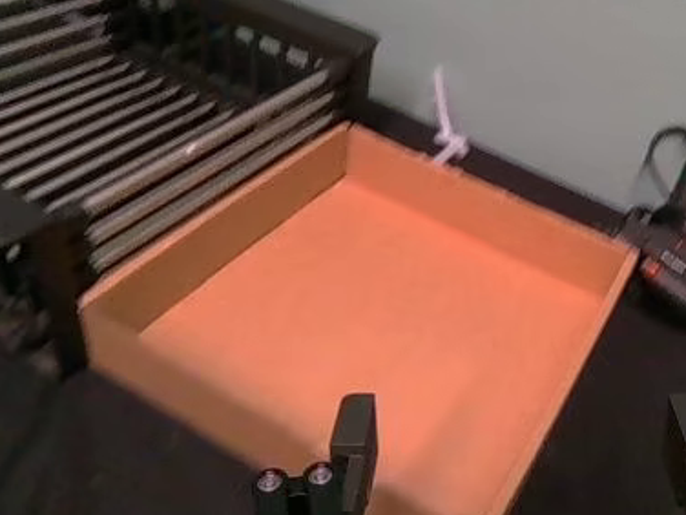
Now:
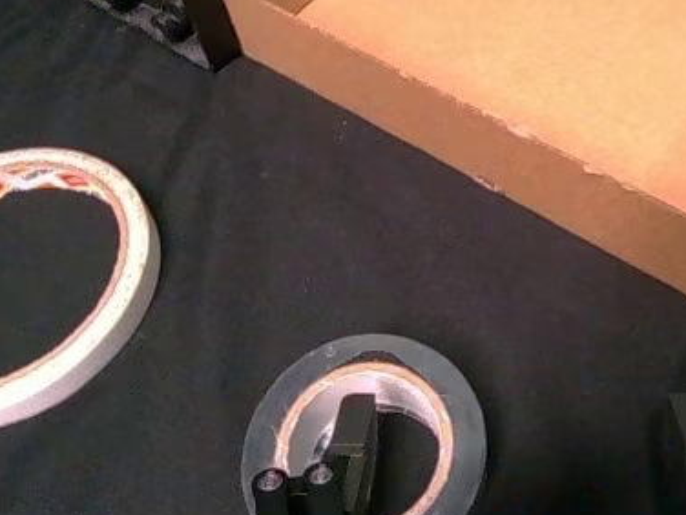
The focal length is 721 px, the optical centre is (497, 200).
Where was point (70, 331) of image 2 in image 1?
out of view
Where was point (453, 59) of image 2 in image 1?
[276, 373]
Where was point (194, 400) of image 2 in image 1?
out of view
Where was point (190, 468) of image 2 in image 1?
out of view
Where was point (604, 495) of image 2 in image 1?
out of view
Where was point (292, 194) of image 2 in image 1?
[120, 499]
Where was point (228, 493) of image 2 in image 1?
out of view
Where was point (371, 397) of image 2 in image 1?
out of view
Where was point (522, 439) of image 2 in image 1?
out of view
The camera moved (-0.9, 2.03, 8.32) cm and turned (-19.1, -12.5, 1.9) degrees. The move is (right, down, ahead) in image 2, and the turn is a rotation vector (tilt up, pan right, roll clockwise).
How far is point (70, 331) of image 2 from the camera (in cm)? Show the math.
Match in image 1: out of view, so can't triangulate
Depth by eye ≈ 21.6 cm
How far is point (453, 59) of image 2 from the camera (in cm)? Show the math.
Match in image 1: (276, 373)
Lens distortion: small
Without the rotation = (276, 373) rotated by (19.1, 12.5, -1.9) degrees = (446, 131)
Disparity in y = 131 - 59 = 72 px
Pixels from centre = 131 - 200 = -69 px
Depth = (focal length * move down - pixels from centre * move ahead) / disparity = (721 * 2.03 - (-69) * 8.32) / 72 = (1463.63 - (-574.08)) / 72 = 2037.71 / 72 = 28.3 cm
